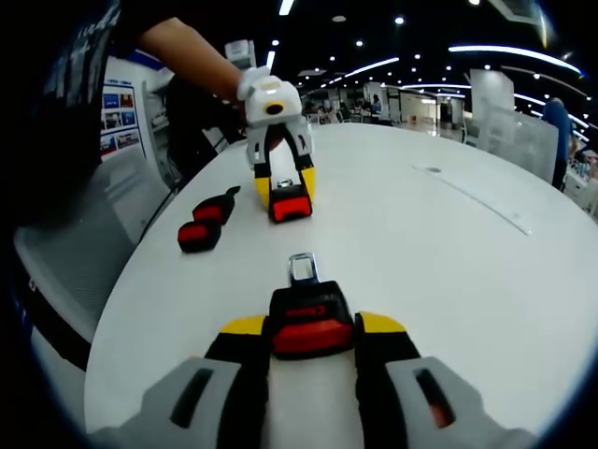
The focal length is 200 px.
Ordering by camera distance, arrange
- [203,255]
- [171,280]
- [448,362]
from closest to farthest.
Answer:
[448,362] → [171,280] → [203,255]

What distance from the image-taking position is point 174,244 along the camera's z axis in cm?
23.9

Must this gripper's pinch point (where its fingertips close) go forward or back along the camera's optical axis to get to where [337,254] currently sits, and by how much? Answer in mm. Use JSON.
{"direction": "forward", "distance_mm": 60}

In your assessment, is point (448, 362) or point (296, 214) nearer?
point (448, 362)

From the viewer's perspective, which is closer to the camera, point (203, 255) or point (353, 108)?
point (203, 255)

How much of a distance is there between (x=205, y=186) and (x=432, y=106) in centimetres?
678.4

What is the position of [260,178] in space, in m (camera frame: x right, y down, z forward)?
(-0.063, -0.069, 0.258)

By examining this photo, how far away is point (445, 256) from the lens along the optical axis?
0.517 feet

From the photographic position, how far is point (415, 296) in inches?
5.13

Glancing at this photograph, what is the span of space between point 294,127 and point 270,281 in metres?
0.210

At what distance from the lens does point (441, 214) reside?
21.7cm

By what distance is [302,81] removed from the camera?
5210 millimetres

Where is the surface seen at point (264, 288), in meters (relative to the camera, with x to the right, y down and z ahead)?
(-0.035, 0.051, 0.161)

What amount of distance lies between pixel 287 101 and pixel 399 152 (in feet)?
1.403

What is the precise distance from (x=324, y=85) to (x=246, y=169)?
21.860 feet

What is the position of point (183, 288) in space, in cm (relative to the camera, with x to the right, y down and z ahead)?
(-12.5, 6.1, 16.6)

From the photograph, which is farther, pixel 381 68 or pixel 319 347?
pixel 381 68

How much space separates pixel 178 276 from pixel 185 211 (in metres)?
0.199

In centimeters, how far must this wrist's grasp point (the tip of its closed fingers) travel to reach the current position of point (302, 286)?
2.5

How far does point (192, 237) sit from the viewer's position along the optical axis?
0.658ft

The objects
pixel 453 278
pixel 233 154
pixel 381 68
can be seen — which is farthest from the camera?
pixel 381 68

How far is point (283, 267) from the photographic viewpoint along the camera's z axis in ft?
0.593

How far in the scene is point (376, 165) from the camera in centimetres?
41.2

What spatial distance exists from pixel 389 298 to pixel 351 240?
0.079 metres

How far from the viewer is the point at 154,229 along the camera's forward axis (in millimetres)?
292

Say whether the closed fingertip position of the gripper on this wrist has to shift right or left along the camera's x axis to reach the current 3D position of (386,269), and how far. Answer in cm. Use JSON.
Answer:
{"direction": "right", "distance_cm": 6.6}

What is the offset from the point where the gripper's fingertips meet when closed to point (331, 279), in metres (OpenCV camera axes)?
(0.017, -0.019, 0.036)
